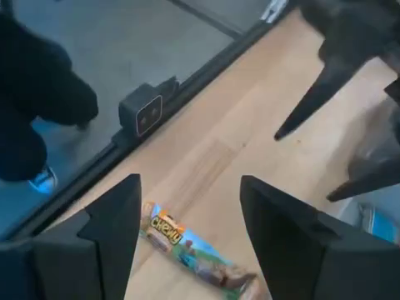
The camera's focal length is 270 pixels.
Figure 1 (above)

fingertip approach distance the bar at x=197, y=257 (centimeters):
10
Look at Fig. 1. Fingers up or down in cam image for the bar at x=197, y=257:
down
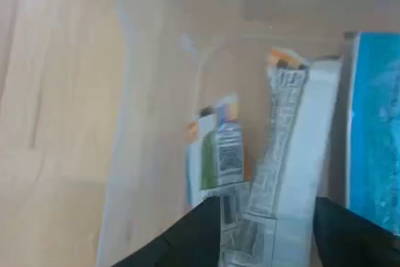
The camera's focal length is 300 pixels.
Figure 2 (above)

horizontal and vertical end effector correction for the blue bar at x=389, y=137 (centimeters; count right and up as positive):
5, 2
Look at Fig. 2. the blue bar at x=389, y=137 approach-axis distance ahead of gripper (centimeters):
2
